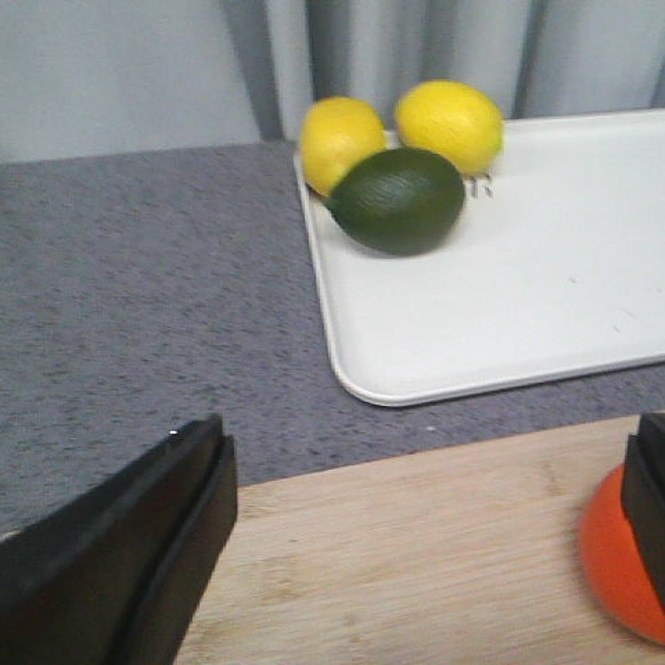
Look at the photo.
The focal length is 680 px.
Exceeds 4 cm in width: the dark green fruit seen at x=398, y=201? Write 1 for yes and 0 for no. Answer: 1
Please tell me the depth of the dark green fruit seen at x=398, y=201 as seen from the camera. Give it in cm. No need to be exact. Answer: The z-distance from the camera to the dark green fruit seen at x=398, y=201 is 41 cm.
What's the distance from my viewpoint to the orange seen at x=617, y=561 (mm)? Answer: Looking through the camera, the orange seen at x=617, y=561 is about 251 mm away.
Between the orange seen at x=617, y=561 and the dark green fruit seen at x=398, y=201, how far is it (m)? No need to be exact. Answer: The orange seen at x=617, y=561 lies at a distance from the dark green fruit seen at x=398, y=201 of about 0.24 m.
